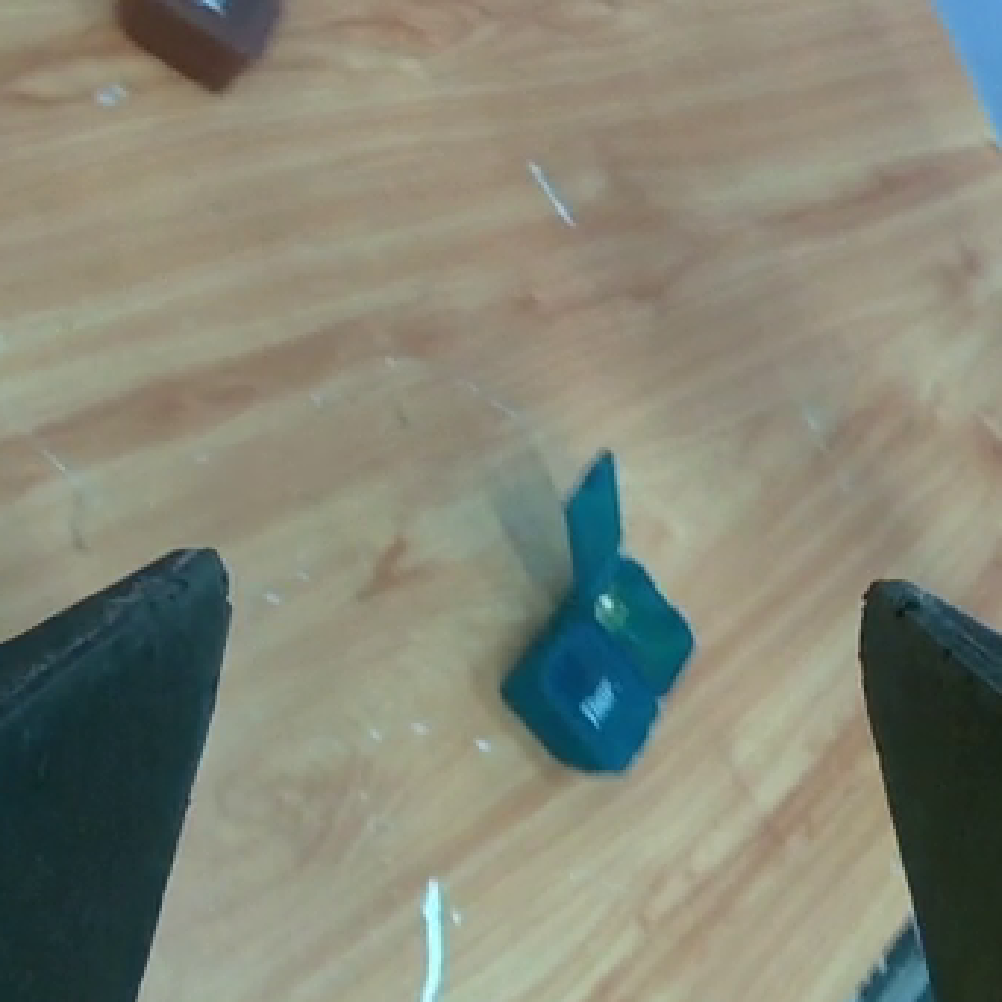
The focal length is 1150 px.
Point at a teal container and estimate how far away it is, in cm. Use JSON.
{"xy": [600, 662], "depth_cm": 33.0}
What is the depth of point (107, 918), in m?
0.11
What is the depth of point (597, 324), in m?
0.41
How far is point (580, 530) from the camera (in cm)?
32.0
